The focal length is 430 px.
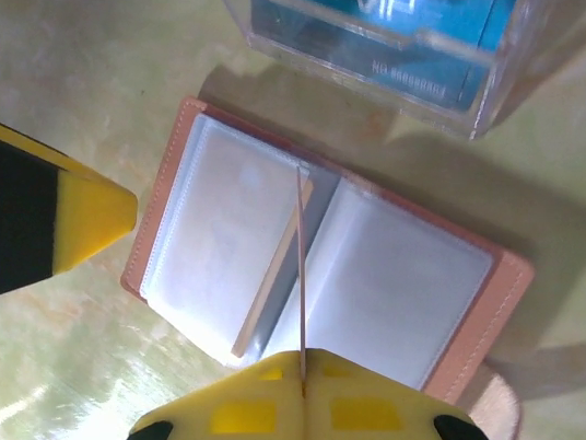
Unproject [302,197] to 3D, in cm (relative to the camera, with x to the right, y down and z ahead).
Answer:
(0.4, -0.9, 16.6)

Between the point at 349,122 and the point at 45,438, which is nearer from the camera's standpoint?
the point at 349,122

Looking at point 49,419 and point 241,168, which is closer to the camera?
point 241,168

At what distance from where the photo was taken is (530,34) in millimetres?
138

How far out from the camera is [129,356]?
234 millimetres

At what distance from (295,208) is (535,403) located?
11.1 centimetres

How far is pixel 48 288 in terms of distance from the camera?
25.8 centimetres

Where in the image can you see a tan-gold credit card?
[301, 259]

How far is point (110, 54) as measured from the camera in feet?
0.711

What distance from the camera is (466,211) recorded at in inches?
6.05

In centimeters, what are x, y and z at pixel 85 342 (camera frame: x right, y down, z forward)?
(-12.0, 7.1, 24.9)

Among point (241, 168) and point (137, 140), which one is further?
point (137, 140)

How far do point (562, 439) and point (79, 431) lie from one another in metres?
0.254

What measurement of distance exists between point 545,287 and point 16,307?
29.5cm

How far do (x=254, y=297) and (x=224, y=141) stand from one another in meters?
0.067

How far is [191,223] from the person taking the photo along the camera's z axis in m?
0.192

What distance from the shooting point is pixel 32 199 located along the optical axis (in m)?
0.130

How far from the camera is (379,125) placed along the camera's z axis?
16.3 cm
